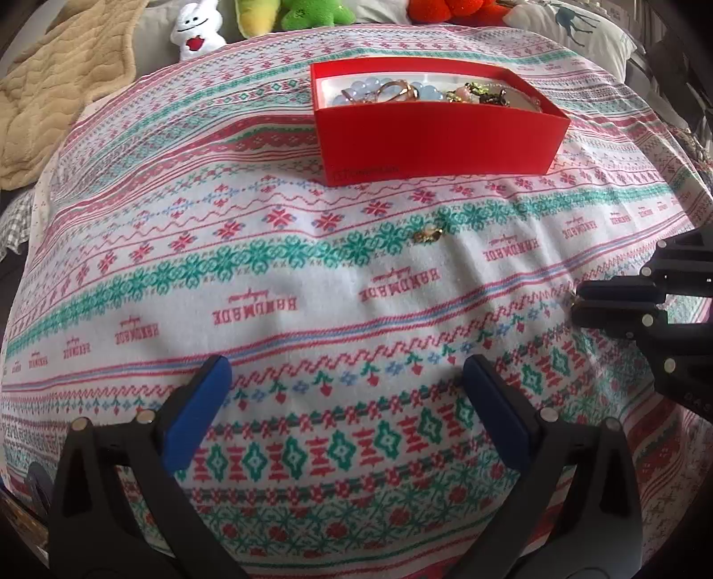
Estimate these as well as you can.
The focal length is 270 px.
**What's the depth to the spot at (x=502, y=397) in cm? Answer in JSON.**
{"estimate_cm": 7.3}

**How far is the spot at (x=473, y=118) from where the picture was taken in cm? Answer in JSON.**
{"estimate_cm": 12.6}

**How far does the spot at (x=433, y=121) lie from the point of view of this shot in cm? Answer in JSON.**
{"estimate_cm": 12.9}

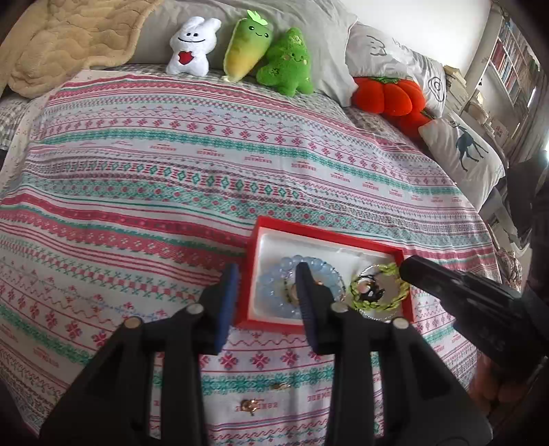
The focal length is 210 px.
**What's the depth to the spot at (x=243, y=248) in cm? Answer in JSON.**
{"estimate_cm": 22.3}

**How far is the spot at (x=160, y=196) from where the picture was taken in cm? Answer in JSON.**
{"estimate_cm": 20.5}

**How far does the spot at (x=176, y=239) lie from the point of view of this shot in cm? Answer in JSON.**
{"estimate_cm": 19.6}

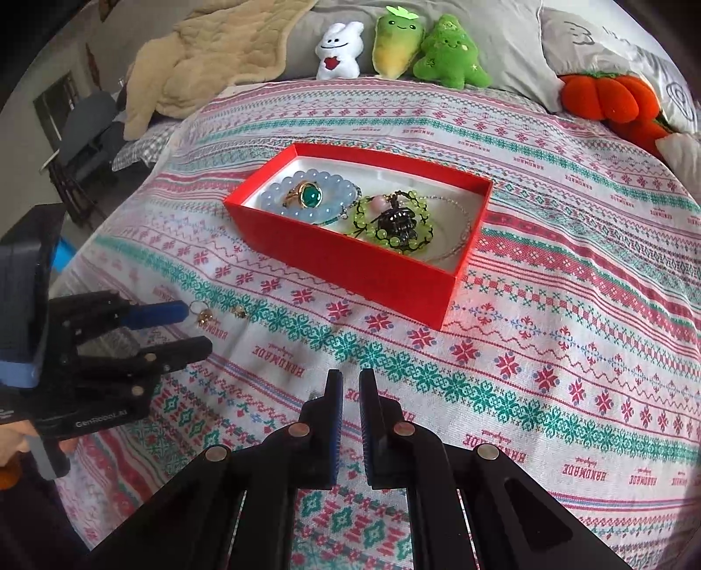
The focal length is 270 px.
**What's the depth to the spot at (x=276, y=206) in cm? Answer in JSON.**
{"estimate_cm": 18.9}

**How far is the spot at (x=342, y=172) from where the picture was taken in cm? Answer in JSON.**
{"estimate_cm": 19.9}

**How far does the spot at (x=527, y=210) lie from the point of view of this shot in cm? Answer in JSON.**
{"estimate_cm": 19.3}

